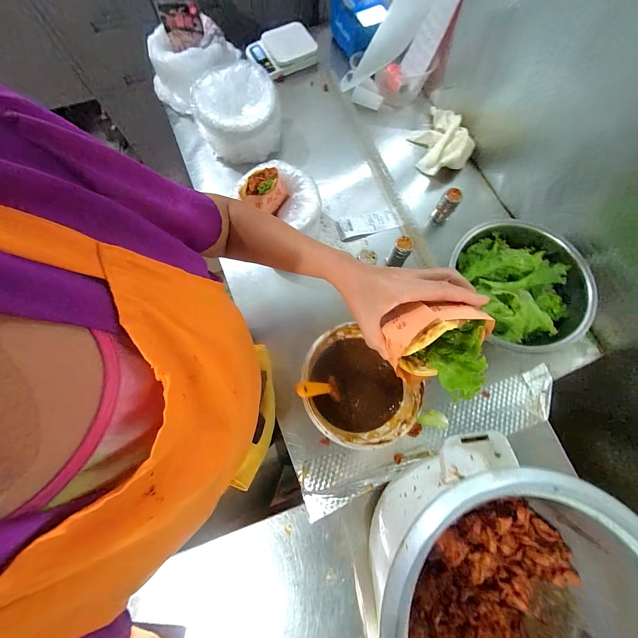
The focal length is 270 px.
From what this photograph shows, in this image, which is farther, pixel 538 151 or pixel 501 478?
pixel 538 151

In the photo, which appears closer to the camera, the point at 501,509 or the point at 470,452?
the point at 470,452

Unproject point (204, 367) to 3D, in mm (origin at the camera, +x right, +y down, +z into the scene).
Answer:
(-107, 46, 254)

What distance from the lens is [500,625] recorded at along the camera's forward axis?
0.364m

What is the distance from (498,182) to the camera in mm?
662

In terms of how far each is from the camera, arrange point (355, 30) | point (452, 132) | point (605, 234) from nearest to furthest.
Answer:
point (605, 234) → point (452, 132) → point (355, 30)

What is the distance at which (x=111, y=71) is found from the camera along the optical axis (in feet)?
3.201

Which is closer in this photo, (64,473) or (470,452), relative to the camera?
(64,473)

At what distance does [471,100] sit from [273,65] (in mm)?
554

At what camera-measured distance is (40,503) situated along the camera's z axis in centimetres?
14.3

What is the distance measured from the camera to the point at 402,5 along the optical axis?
0.580 metres

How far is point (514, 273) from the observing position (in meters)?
0.561

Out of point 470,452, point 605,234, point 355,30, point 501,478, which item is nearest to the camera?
point 501,478

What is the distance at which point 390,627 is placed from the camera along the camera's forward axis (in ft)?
0.881

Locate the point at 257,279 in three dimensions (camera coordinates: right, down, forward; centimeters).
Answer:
(-14.0, -9.0, 62.6)

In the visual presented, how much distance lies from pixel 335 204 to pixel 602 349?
0.688 meters

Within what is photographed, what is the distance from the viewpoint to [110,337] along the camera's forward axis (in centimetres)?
17.7

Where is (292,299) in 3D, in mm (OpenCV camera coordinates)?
(-60, -45, 624)

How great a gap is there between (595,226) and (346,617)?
2.815ft

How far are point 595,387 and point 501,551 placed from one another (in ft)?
1.532

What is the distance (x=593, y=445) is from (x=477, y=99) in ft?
2.848

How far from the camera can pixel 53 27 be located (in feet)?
2.902

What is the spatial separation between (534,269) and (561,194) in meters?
0.181
